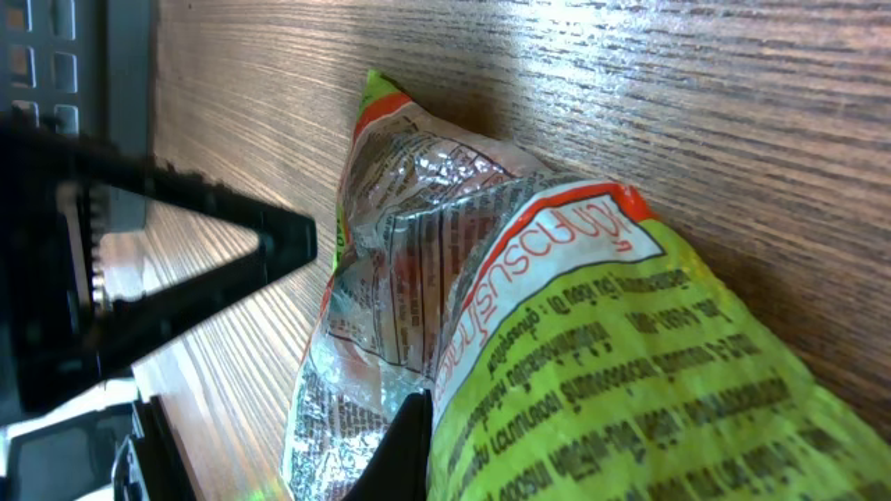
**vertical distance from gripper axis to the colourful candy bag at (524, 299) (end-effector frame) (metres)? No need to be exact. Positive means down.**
-0.04

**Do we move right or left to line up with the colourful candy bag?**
right

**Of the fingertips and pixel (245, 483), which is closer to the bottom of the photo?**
pixel (245, 483)

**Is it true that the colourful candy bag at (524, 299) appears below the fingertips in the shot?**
no

